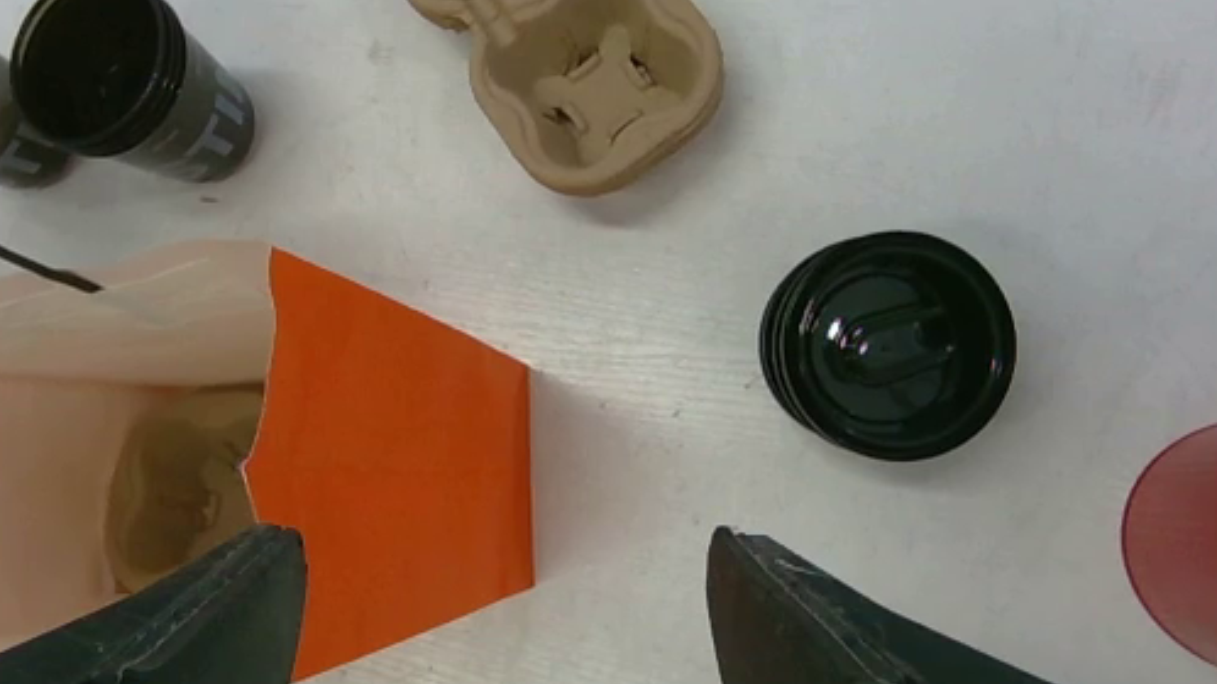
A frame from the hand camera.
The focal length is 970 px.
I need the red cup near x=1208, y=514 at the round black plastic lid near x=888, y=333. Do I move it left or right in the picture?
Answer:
left
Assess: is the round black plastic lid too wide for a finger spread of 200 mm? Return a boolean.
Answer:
false
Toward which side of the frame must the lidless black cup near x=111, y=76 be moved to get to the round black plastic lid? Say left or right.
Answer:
right
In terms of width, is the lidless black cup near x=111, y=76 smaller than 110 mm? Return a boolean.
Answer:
true
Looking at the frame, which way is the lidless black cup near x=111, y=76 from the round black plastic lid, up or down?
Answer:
up
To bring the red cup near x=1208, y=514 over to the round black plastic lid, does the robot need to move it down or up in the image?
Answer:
up
